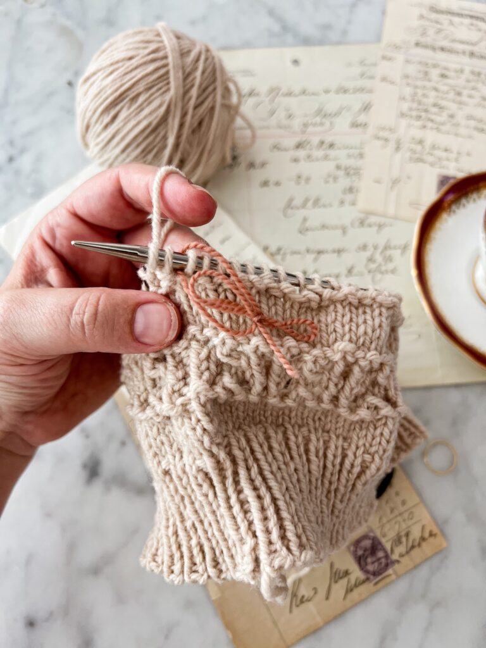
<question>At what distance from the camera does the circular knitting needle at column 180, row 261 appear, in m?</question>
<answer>about 0.250 m</answer>
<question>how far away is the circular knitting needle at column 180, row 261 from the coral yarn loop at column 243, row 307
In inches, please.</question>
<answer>about 1.1 in</answer>
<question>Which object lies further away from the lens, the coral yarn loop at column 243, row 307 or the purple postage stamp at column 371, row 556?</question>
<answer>the purple postage stamp</answer>
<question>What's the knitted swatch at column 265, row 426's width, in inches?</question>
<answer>about 4.1 in</answer>
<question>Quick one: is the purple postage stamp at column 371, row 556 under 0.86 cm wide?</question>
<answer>no</answer>
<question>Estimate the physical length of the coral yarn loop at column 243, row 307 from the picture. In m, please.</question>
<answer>about 0.057 m</answer>
